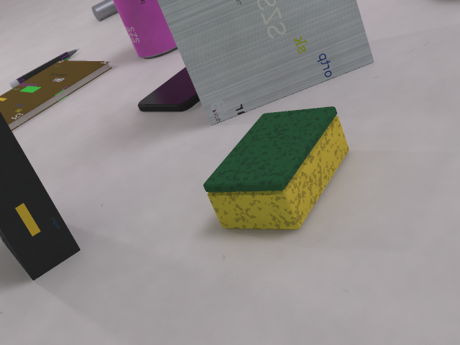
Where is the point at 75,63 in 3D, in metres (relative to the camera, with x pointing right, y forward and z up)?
(-0.207, 0.920, 0.146)

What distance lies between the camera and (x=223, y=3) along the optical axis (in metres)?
0.548

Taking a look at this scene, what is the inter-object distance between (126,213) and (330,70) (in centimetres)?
21.2

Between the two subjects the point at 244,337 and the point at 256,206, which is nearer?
the point at 244,337

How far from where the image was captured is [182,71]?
0.727 meters

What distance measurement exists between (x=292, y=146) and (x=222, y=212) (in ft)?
0.197

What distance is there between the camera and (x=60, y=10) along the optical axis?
1.385 m

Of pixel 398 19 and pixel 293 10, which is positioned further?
pixel 398 19

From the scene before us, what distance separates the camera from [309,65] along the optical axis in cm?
57.8

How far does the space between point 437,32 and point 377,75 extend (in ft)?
0.253

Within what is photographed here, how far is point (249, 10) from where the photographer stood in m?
0.553

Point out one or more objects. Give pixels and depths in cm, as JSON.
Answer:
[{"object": "pen", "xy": [42, 68], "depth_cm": 97.8}]

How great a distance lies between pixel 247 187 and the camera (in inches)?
16.06

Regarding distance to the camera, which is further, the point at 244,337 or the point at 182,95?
the point at 182,95

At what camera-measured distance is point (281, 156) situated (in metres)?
0.420

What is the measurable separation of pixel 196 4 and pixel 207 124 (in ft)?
0.350

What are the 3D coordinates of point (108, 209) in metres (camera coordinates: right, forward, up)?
(-0.093, 0.528, -0.028)

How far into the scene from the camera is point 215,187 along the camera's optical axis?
1.382 ft
